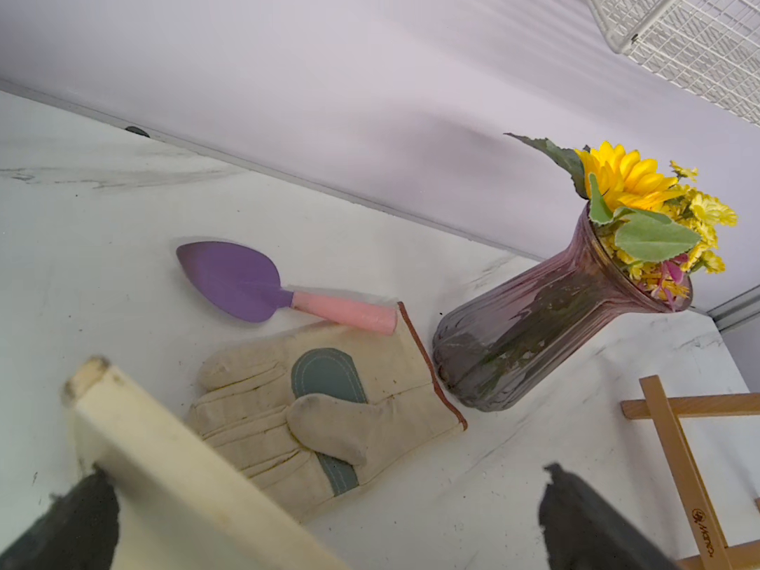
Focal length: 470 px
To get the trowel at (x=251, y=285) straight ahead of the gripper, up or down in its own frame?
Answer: It's down.
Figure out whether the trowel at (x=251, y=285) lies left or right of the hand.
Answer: Left, judging by the image.
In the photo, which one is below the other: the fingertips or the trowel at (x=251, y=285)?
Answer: In the photo, the fingertips are below the trowel at (x=251, y=285).
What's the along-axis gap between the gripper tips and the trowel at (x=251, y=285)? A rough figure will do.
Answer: About 308 mm, forward only.
